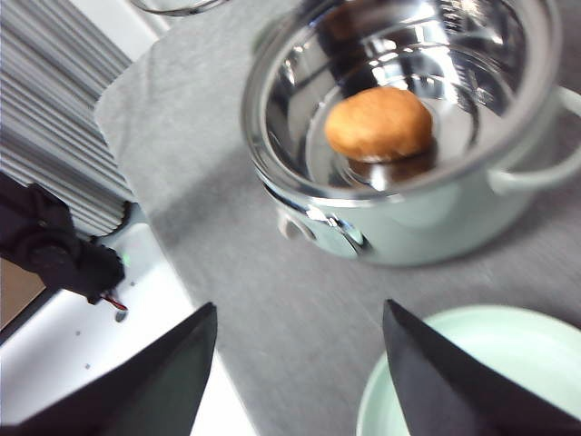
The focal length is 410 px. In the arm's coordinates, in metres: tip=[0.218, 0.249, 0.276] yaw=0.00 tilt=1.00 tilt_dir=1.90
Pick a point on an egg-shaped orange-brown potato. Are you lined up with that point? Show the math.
Egg-shaped orange-brown potato: pixel (379, 123)
Spot straight below the gripper: (444, 410)
Gap right in the image ≈ 0.002 m
Gap up in the image ≈ 0.200 m
Image right, in the arm's axes = (cos(yaw), sin(yaw)) = (cos(0.00), sin(0.00)) = (1.000, 0.000)
Image up, in the arm's axes = (-sin(yaw), cos(yaw)) = (0.000, 1.000)
Move = gap right · image right + gap up · image up = 0.002 · (1.000, 0.000) + 0.200 · (0.000, 1.000) = (0.002, 0.200) m
Goal = tip + move = (0.218, 0.249) + (0.002, 0.200) = (0.220, 0.449) m
Distance to move = √(0.002² + 0.200²) = 0.200 m
Lined up (within 0.02 m)? 0.200 ≥ 0.02, so no
